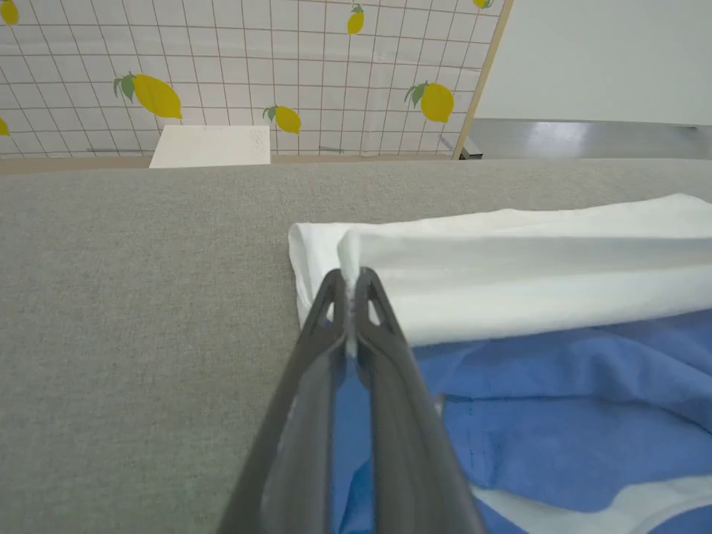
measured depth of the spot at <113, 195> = 27.0 cm
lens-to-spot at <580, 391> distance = 18.8 cm
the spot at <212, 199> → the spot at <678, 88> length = 150.0 cm
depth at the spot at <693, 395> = 18.3 cm
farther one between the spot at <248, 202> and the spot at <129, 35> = The spot at <129, 35>
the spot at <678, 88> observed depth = 113.0 cm
